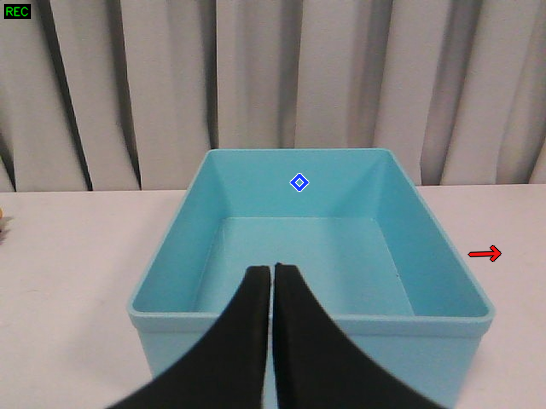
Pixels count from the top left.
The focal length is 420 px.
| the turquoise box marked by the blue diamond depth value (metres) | 0.562 |
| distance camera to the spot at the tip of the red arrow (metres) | 0.519 |
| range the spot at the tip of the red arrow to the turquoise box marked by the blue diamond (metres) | 0.260 |
